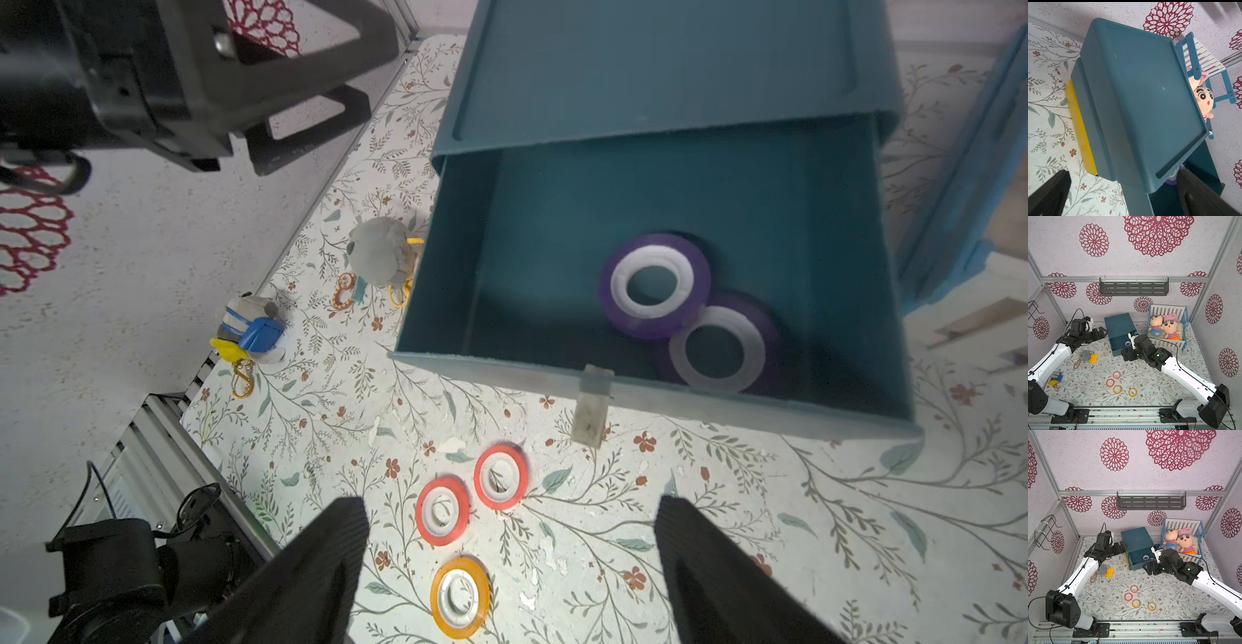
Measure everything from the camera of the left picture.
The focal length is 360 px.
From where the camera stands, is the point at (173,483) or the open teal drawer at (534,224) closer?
the open teal drawer at (534,224)

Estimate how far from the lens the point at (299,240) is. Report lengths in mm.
~568 mm

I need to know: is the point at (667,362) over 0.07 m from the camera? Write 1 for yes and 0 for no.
1

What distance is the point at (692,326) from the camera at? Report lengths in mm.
~180 mm

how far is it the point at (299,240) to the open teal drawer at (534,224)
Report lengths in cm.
~48.7 cm

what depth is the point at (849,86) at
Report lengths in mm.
~127 mm

